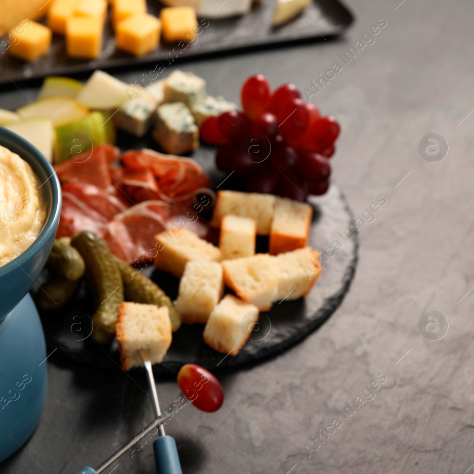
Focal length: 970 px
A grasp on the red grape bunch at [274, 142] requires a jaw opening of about ninety-three millimetres.
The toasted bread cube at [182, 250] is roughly thirty-three millimetres across.
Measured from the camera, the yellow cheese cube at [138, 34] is eight hundred three millimetres away.
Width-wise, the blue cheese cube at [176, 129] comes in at thirty-three millimetres.
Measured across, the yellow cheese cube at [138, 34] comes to thirty-three millimetres.
